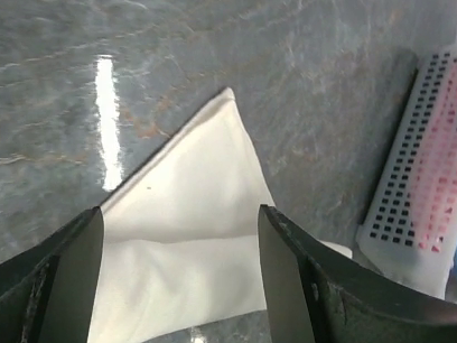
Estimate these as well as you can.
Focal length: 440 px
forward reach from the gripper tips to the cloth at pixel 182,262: 3.4 cm
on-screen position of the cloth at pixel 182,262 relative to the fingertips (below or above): below
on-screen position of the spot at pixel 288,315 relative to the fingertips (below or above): below
